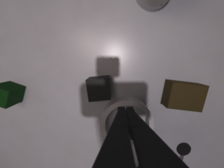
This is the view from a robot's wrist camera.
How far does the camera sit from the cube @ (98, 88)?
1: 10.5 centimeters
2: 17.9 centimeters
2
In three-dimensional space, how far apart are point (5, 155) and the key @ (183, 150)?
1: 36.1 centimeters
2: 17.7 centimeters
1
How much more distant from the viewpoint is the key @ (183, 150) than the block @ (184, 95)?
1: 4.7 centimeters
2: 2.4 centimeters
1
